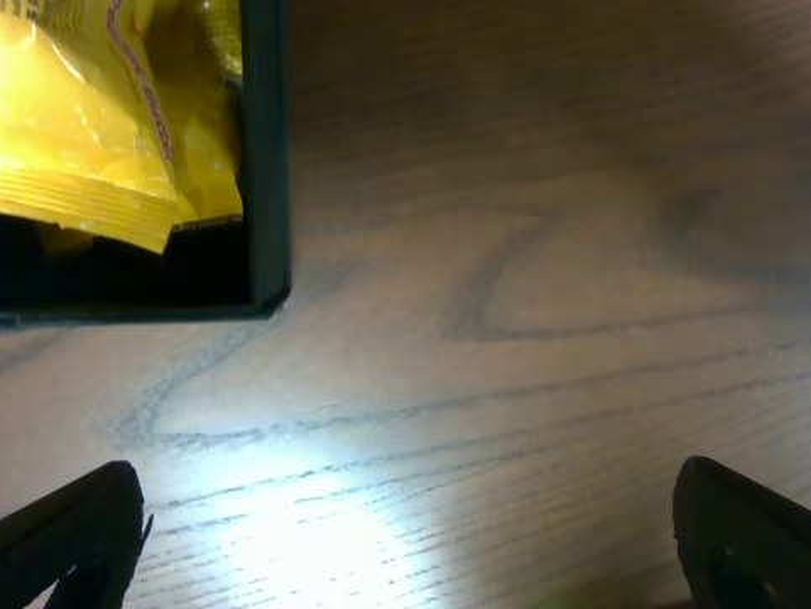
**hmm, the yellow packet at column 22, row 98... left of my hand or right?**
Left.

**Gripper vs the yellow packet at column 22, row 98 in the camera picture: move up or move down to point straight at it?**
Up.

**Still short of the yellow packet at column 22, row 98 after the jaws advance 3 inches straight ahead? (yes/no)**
No.

